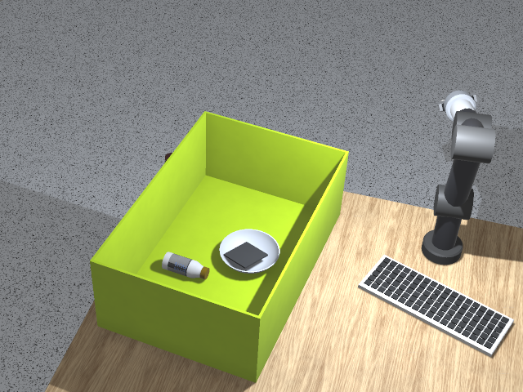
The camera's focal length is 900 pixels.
the depth at the bottle at (185, 266)? Roughly is fine.

About 7 feet.

Tell me the distance from the camera to the bowl at (257, 242). Roughly is fine.

About 8 feet.

For the log: distance between pixel (162, 151) and the tile at (245, 255)? Roughly is fine.

About 6 feet.

Which one's nearer, pixel (385, 256) or pixel (123, 11)?

Pixel (385, 256).

please estimate depth for the tile at (245, 255)
Roughly is fine.

About 7 feet.

Work out how far the keyboard at (437, 305) is from the bottle at (185, 266). Roughly is fine.

About 2 feet.

Depth to the keyboard at (437, 305), please. Roughly is fine.

About 7 feet.

